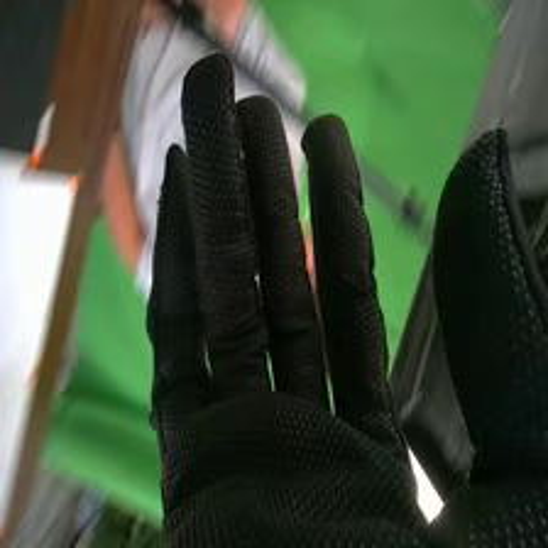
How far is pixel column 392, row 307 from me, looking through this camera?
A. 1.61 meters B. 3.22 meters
A. 1.61 meters
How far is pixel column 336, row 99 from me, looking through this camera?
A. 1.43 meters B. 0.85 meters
A. 1.43 meters
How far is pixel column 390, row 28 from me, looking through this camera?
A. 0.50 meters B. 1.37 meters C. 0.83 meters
B. 1.37 meters
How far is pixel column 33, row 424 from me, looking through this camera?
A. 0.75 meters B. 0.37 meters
B. 0.37 meters
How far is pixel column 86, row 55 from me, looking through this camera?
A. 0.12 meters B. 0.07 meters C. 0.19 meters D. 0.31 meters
D. 0.31 meters
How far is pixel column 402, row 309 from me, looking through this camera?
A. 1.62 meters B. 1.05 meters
A. 1.62 meters
